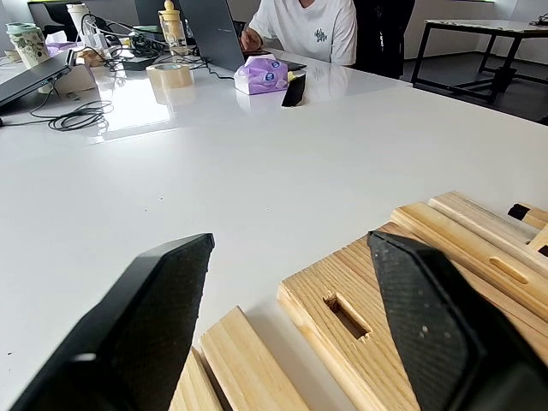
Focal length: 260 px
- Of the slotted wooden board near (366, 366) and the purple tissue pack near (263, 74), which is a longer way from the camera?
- the purple tissue pack
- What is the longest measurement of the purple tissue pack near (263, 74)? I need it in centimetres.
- 13.9 centimeters
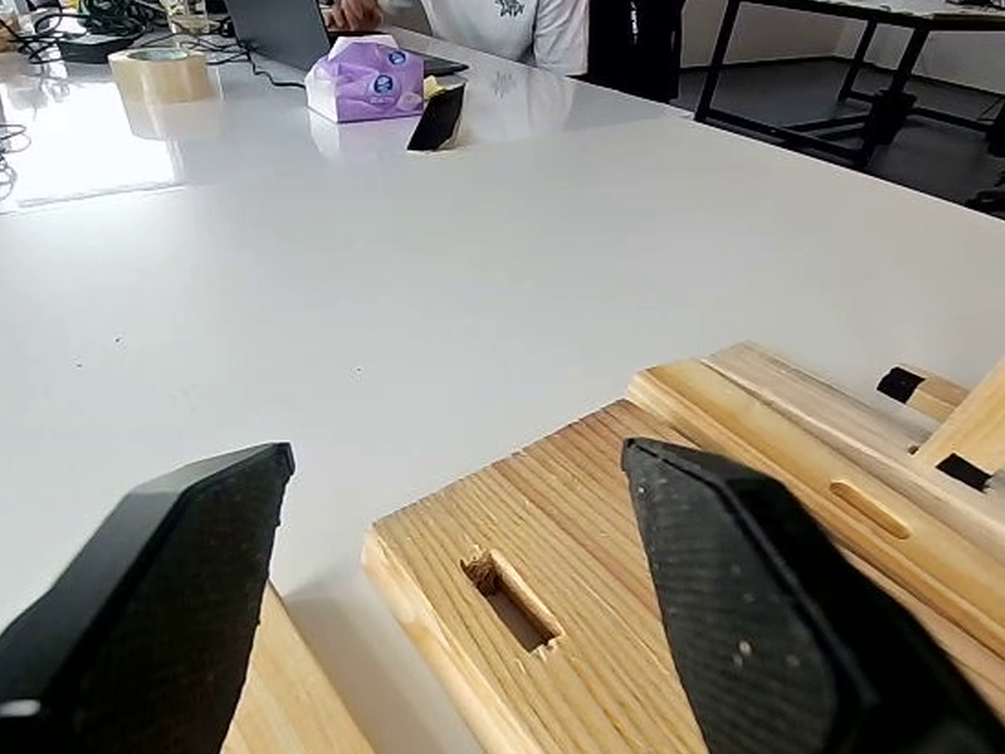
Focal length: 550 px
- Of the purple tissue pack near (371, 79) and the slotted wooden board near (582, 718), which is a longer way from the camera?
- the purple tissue pack
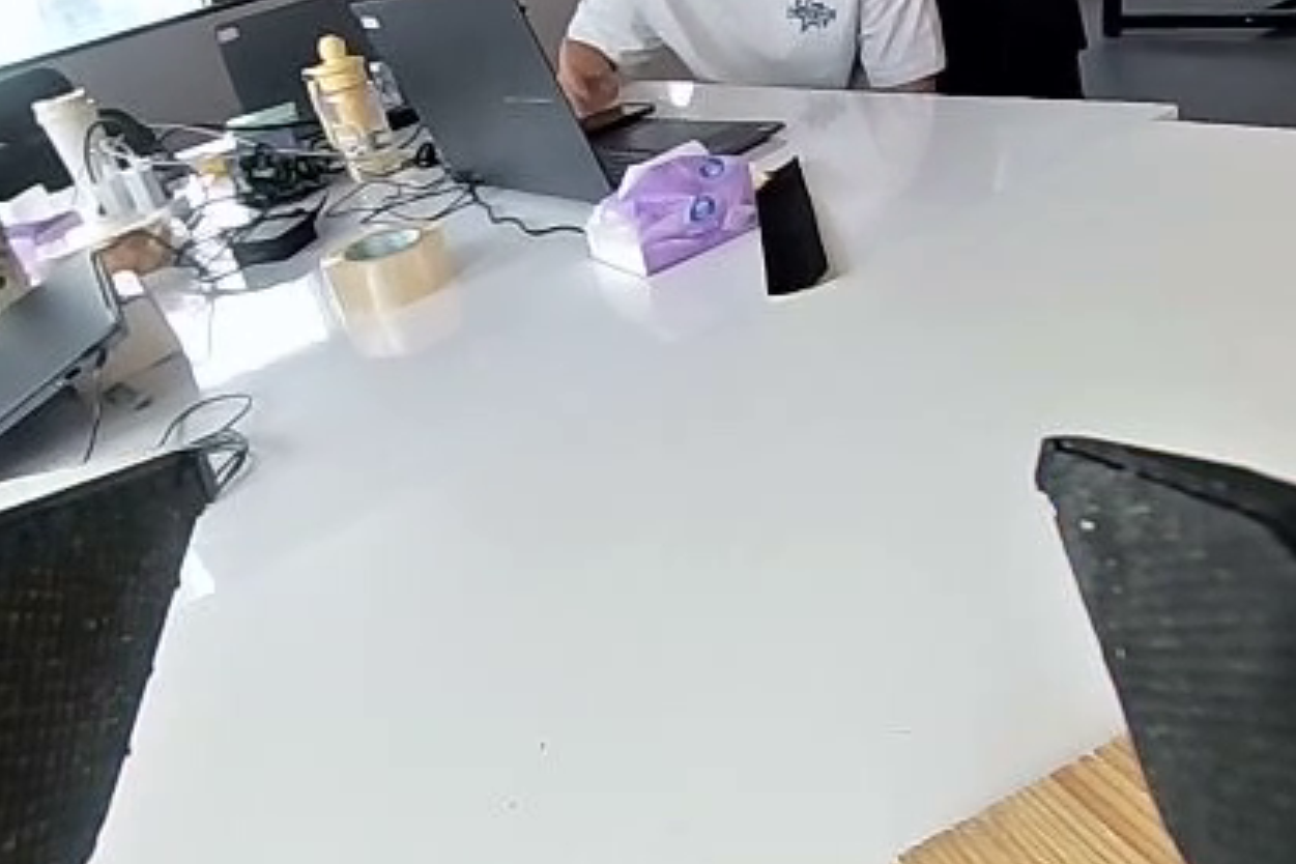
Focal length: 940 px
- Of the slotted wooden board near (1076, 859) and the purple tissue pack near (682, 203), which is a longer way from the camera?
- the purple tissue pack
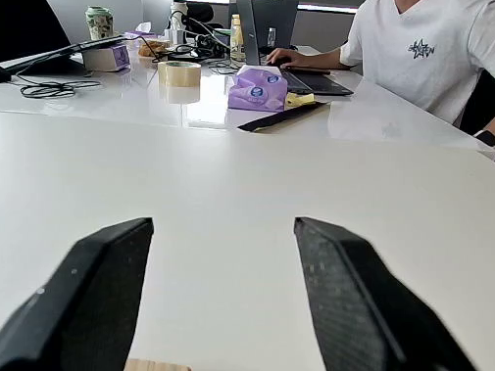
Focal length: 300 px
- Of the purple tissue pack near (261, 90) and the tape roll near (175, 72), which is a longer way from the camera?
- the tape roll
